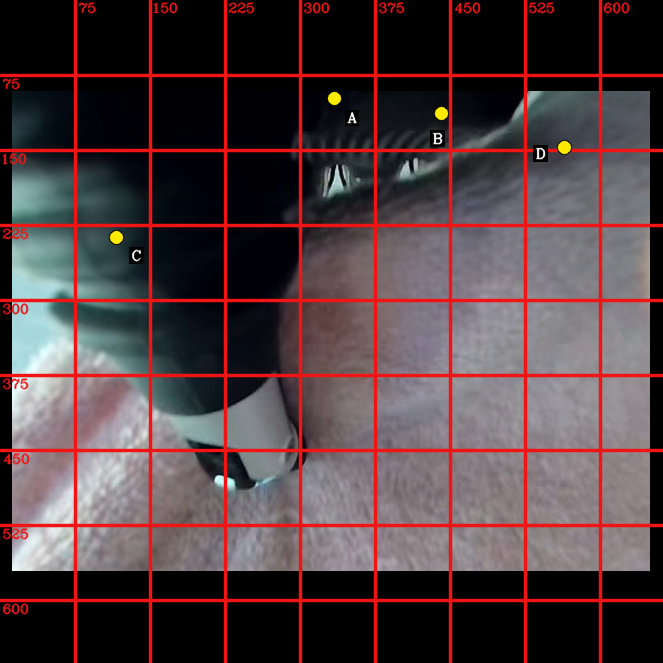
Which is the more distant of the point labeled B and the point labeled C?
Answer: point labeled B
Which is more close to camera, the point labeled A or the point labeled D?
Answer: point labeled A
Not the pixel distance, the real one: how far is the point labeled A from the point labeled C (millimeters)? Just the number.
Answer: 45
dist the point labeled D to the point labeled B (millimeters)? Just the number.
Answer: 65
